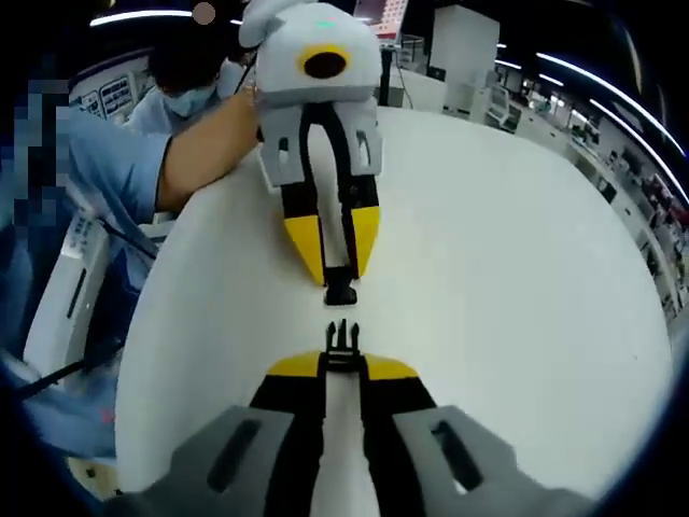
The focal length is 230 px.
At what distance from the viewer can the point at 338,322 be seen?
0.144 metres

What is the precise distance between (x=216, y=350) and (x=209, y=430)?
0.319ft

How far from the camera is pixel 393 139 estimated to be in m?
0.338

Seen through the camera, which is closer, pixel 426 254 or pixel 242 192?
pixel 426 254

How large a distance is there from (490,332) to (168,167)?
377 mm

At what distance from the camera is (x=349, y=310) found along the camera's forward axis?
0.494ft

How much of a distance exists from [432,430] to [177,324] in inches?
6.93

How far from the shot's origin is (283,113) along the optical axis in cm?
12.0

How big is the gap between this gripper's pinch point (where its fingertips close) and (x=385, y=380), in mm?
46

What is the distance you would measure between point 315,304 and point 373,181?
90mm

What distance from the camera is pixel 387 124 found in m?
0.392

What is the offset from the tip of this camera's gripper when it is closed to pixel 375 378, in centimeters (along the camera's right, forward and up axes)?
(0.1, -4.3, 0.6)

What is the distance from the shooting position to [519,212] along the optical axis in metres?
0.231

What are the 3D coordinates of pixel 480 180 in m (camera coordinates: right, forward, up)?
(0.196, 0.272, 0.113)

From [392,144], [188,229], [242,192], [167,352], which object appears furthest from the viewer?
[392,144]

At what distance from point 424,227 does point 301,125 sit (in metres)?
0.140

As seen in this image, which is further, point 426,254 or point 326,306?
point 426,254

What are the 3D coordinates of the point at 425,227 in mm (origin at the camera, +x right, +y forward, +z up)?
(76, 203, 29)

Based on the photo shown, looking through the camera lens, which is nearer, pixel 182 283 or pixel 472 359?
pixel 472 359

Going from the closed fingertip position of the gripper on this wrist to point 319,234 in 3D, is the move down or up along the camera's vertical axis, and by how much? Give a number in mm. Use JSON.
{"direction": "up", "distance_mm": 70}

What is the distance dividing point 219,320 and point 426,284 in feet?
0.510

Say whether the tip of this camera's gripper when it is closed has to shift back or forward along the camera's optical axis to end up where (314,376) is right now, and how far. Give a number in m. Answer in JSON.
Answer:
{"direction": "back", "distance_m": 0.044}

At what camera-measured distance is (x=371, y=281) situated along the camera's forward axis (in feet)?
0.543

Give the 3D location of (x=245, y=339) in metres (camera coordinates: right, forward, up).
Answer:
(-0.065, 0.134, -0.054)

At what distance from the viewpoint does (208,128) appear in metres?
0.199

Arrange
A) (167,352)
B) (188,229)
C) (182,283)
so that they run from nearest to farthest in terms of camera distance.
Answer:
(167,352) < (182,283) < (188,229)

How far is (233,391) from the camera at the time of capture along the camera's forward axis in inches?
4.36
